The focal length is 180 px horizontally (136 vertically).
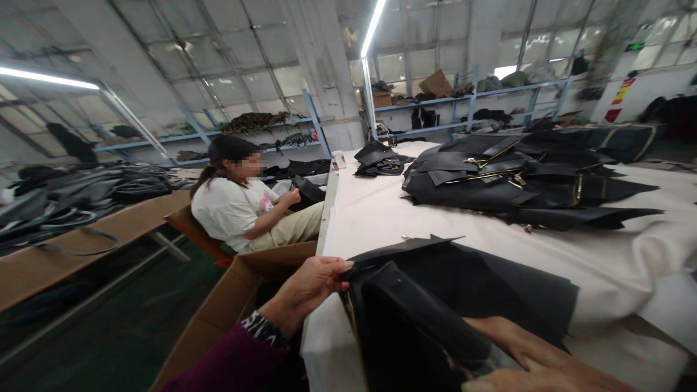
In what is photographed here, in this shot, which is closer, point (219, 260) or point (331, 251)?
point (331, 251)

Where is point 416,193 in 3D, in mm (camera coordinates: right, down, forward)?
(252, -10, 632)

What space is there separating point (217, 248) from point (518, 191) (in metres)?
1.409

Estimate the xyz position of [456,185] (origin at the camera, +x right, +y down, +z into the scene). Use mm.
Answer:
(354, -45, 551)

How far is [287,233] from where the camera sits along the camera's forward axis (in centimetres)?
90.8

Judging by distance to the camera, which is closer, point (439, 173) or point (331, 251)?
point (331, 251)

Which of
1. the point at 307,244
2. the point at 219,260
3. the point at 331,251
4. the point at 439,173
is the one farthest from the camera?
the point at 219,260

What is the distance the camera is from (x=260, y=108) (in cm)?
375.7

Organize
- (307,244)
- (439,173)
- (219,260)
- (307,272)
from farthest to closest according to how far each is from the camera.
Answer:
(219,260), (307,244), (439,173), (307,272)

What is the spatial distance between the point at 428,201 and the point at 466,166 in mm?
201

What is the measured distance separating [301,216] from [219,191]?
1.196 ft

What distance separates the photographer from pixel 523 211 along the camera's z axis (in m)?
0.405

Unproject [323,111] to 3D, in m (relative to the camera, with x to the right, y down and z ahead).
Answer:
(-0.455, -2.084, 3.360)

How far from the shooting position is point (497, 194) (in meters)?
0.461

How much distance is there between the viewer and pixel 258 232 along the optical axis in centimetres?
87.7

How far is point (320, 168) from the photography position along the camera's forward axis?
2.171 meters

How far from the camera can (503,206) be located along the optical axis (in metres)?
0.448

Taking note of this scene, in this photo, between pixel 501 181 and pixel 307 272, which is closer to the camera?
pixel 307 272

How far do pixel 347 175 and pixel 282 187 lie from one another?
3.465ft

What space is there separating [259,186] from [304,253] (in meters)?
0.588

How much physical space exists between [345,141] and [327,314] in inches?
145.49

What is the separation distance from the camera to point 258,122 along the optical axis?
11.309 feet

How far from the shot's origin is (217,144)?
85.3 cm
